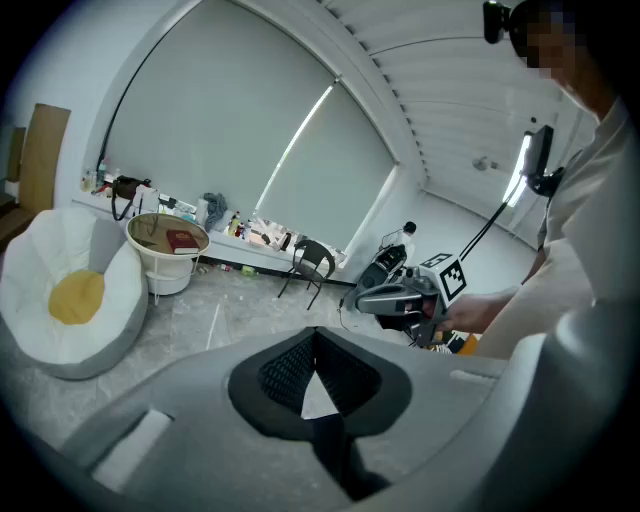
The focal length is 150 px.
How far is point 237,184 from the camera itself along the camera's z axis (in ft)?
4.459

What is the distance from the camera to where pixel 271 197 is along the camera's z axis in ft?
5.310

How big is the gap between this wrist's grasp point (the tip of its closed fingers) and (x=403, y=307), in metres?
0.167

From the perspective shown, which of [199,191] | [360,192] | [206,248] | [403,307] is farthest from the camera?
[360,192]

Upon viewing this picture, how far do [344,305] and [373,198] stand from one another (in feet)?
6.164

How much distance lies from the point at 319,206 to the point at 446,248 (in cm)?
256.1

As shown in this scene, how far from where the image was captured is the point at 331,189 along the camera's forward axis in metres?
1.966

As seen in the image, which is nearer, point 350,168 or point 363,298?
point 363,298

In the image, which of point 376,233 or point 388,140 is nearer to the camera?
point 388,140

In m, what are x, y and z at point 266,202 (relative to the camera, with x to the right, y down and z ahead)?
(-0.606, -0.585, 1.615)

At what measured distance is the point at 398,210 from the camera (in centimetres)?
282.6

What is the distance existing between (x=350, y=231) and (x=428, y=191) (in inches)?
85.36

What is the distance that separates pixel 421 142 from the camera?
190.2 centimetres

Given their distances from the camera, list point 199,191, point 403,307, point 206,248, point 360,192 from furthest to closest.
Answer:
1. point 360,192
2. point 199,191
3. point 206,248
4. point 403,307

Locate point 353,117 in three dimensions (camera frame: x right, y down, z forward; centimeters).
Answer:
(44.4, -180.5, 156.9)

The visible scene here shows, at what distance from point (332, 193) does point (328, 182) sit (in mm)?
169

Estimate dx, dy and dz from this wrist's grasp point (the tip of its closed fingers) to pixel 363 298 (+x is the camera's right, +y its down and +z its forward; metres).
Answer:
(0.064, 0.021, 0.130)

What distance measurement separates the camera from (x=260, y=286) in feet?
5.351

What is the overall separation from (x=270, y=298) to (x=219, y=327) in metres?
0.667

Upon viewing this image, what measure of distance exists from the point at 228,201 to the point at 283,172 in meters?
0.673

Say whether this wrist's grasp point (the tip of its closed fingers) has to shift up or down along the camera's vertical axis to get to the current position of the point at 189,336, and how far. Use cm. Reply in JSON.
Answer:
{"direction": "down", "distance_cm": 47.1}

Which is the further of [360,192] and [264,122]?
[360,192]

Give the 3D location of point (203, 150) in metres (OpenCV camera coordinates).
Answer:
(-1.081, -0.963, 1.031)

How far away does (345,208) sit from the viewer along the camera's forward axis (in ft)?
7.422

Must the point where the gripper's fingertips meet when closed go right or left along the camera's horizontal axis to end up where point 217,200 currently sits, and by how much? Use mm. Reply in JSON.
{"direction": "left", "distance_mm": 966}

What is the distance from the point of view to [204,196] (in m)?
1.203

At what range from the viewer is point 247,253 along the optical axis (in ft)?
5.250
